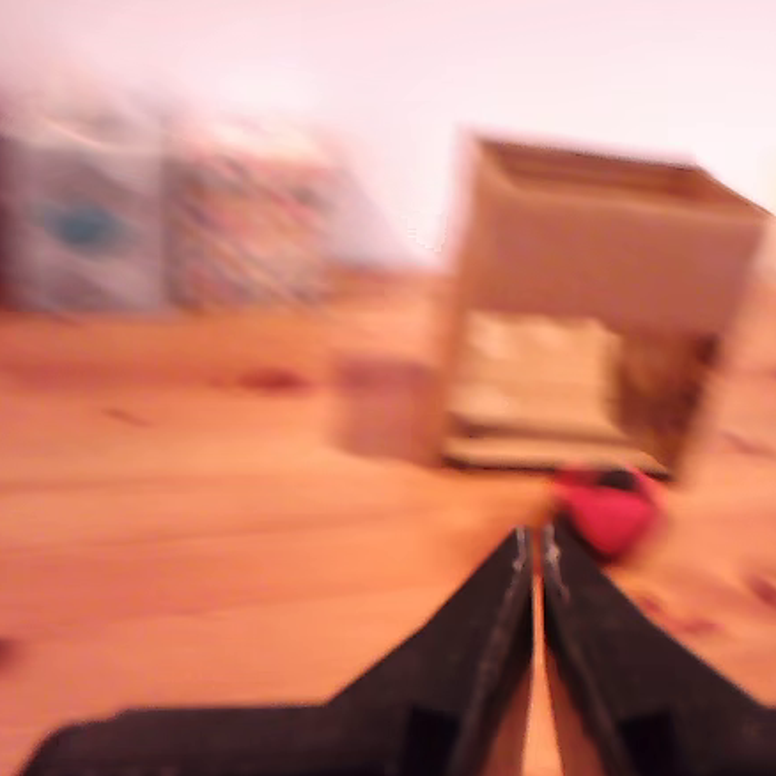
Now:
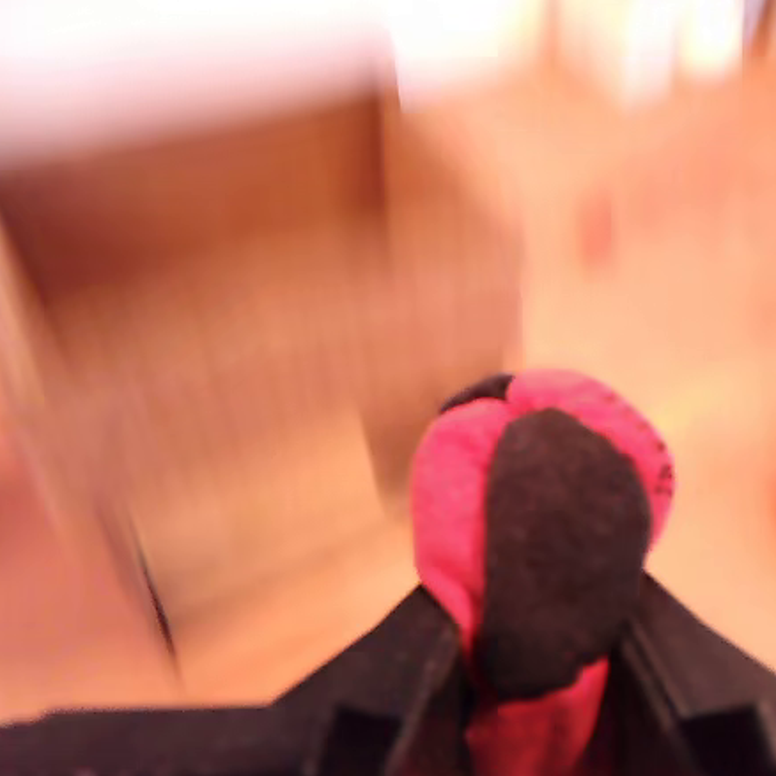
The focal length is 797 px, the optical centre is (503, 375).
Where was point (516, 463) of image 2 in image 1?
moved
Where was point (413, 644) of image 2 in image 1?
on the gripper
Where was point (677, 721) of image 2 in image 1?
on the gripper
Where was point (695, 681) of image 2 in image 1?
on the gripper
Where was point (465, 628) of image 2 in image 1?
on the gripper
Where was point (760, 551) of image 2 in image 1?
out of view
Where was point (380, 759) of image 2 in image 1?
on the gripper
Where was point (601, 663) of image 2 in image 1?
on the gripper
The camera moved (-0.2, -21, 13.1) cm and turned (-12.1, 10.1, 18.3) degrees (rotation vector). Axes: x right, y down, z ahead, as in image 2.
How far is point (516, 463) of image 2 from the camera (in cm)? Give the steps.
Match in image 1: it moved, so can't triangulate
Estimated depth ≈ 8.8 cm
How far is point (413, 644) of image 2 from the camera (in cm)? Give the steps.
Match in image 1: it moves with the camera, so can't triangulate
Estimated depth ≈ 9.0 cm
